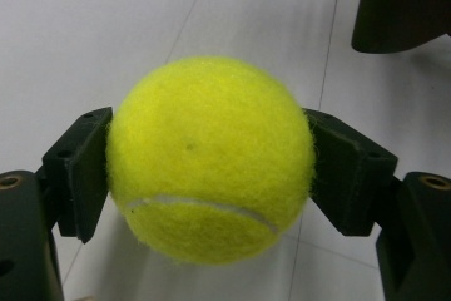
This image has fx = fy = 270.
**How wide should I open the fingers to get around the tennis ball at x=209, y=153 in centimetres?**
5.4 centimeters

